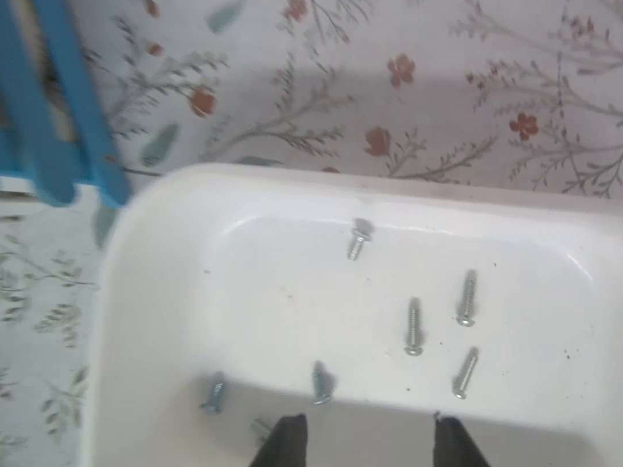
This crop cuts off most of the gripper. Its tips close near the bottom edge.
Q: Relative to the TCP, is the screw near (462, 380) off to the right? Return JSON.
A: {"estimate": true}
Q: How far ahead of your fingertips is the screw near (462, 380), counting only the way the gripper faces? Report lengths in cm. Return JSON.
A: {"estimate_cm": 8.9}
